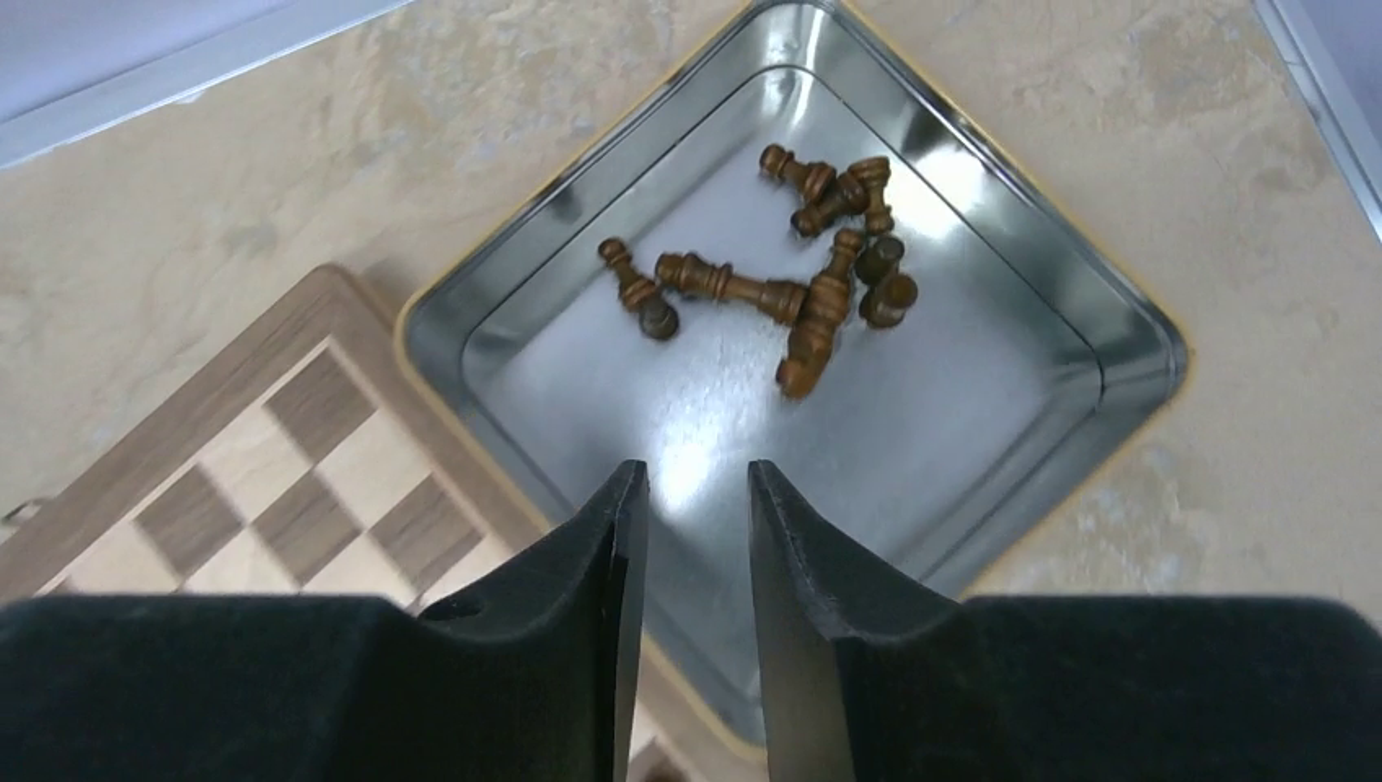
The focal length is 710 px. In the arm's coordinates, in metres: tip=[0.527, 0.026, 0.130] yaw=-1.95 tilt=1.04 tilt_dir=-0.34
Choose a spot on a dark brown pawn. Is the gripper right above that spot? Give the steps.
Dark brown pawn: at (641, 297)
Where the gripper would land: (722, 486)
Offset right in the image ≈ -0.028 m
Offset up in the image ≈ 0.067 m
Image right, in the arm's axes = (cos(yaw), sin(yaw)) = (cos(-1.95), sin(-1.95)) = (-0.370, -0.929)
Image up, in the arm's axes = (-sin(yaw), cos(yaw)) = (0.929, -0.370)
Move = offset right * image right + offset up * image up = -0.028 * (-0.370, -0.929) + 0.067 * (0.929, -0.370) = (0.073, 0.001) m
New position = tip + move = (0.527, 0.026) + (0.073, 0.001) = (0.600, 0.027) m
Distance to move = sqrt(0.073^2 + 0.001^2) = 0.073 m
Lined up (within 0.02 m)? 0.073 >= 0.02, so no
